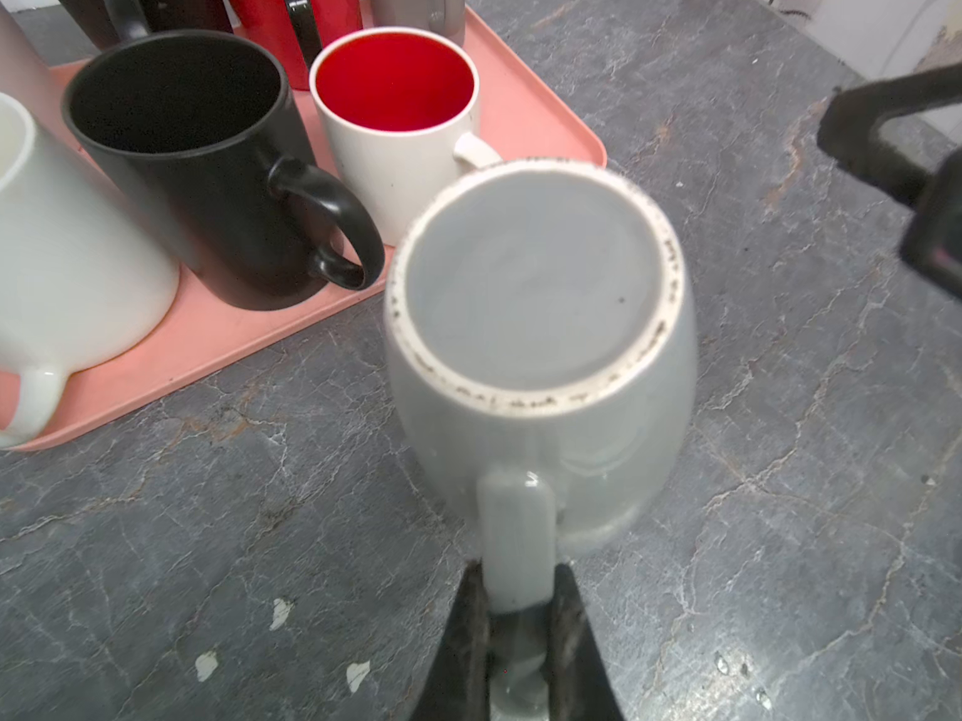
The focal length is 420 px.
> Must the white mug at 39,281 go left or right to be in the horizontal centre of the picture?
right
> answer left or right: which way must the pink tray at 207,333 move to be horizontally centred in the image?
right
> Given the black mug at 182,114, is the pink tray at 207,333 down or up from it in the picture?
down
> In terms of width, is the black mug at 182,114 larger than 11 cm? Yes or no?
no
